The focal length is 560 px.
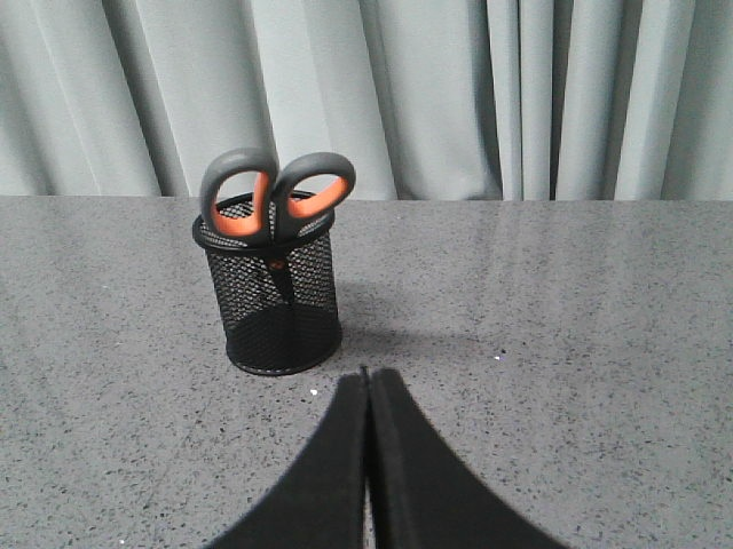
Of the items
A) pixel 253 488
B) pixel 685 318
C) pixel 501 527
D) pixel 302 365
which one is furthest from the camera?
pixel 685 318

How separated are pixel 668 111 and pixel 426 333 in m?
0.332

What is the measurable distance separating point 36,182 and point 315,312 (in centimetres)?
51.3

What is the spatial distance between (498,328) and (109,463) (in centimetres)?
25.9

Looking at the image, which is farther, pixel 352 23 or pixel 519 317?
pixel 352 23

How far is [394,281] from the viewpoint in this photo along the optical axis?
0.464 metres

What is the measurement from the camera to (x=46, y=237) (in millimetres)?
551

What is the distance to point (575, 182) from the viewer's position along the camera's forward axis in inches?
23.09

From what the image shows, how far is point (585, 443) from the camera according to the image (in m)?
0.306

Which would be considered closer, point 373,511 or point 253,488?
point 373,511

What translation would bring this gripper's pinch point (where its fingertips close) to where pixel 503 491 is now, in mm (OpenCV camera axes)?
(65, 83, 164)

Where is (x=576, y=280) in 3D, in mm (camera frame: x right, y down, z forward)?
(166, 15, 453)

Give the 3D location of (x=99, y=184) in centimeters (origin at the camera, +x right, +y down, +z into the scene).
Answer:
(-33.0, -9.4, 68.6)

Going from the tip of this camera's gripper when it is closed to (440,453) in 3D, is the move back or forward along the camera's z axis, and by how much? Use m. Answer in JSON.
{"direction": "back", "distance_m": 0.036}

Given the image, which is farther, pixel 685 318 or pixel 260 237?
pixel 685 318

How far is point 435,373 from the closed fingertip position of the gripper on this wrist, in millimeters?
252

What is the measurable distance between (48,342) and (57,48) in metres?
0.378

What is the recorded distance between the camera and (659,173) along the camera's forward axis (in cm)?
56.6

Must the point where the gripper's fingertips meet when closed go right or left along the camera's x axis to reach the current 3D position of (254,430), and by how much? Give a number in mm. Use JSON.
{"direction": "left", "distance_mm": 68}

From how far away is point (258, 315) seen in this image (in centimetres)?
35.3

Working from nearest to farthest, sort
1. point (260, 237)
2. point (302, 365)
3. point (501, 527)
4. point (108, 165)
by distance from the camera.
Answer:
point (501, 527) → point (260, 237) → point (302, 365) → point (108, 165)

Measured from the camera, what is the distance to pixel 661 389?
0.340 metres

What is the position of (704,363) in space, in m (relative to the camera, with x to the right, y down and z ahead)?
(0.212, 0.064, 0.359)

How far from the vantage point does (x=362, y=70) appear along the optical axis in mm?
564

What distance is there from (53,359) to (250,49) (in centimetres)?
37.7

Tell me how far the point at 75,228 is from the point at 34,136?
0.740 ft

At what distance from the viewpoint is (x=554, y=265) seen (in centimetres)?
47.6
